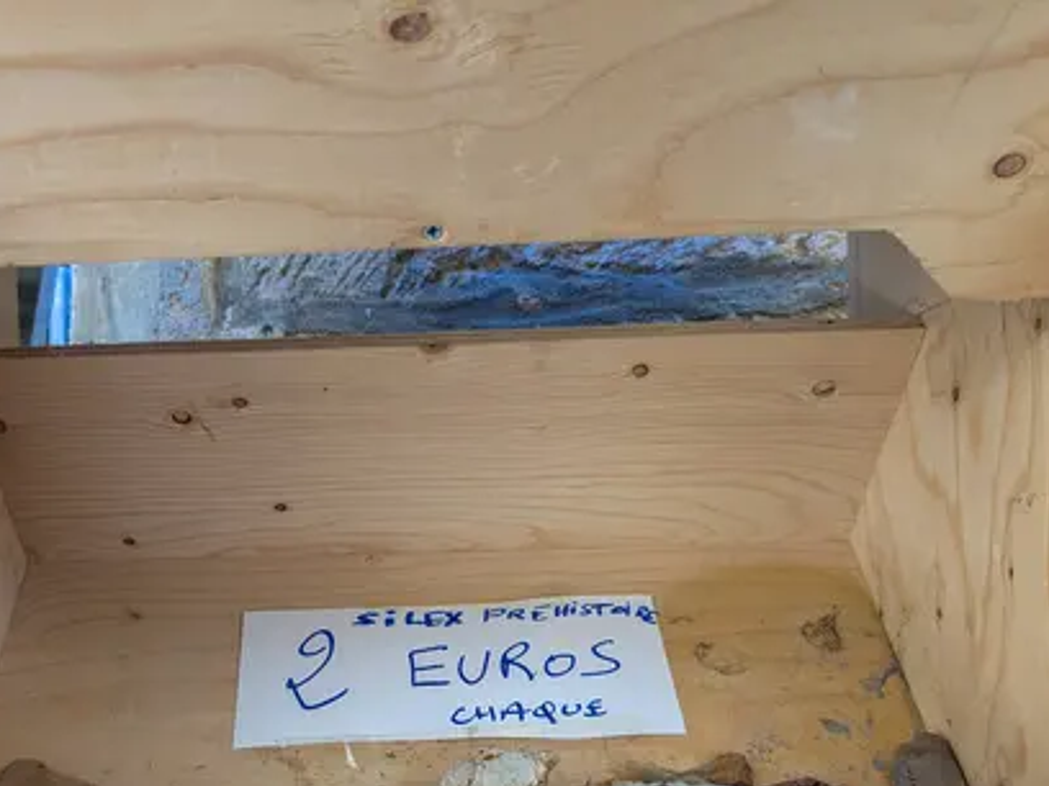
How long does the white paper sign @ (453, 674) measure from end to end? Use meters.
That's around 0.197 meters.

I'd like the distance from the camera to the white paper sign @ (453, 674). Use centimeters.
It's about 98.4 centimeters away.

